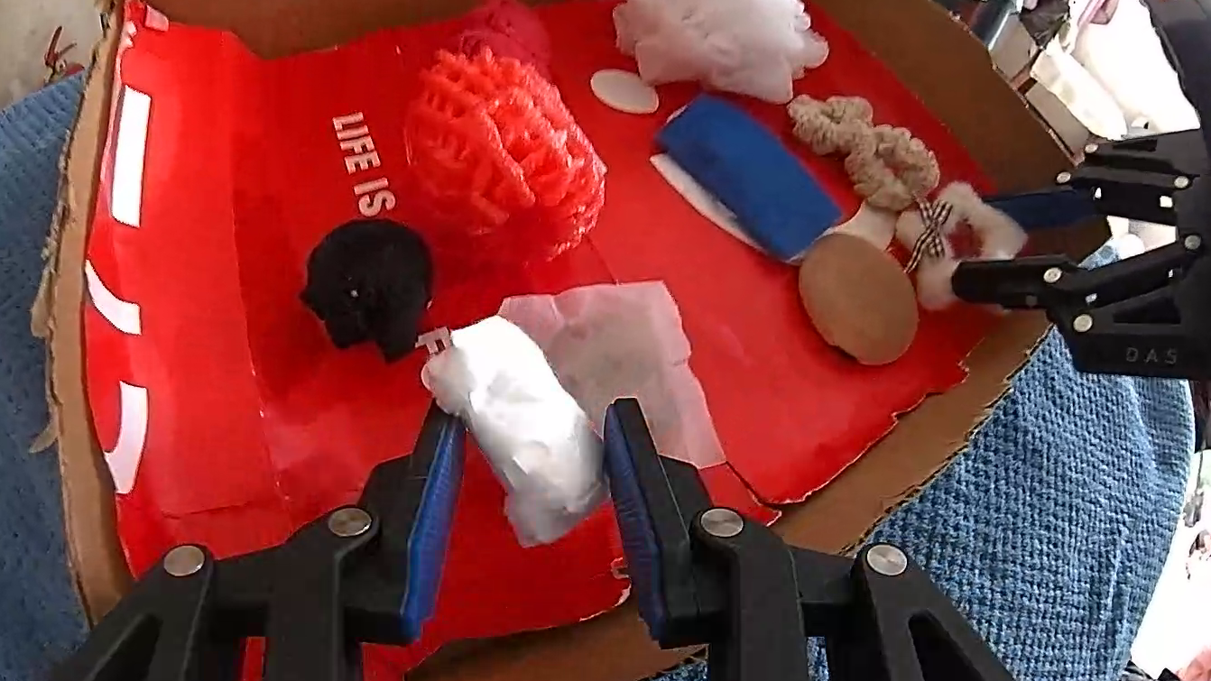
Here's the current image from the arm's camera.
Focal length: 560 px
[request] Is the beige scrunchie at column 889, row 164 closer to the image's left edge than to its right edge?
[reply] no
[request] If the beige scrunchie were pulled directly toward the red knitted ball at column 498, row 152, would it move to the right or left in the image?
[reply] left
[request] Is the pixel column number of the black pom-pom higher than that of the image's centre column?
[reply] no
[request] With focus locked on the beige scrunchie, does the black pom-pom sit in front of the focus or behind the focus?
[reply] in front of the focus
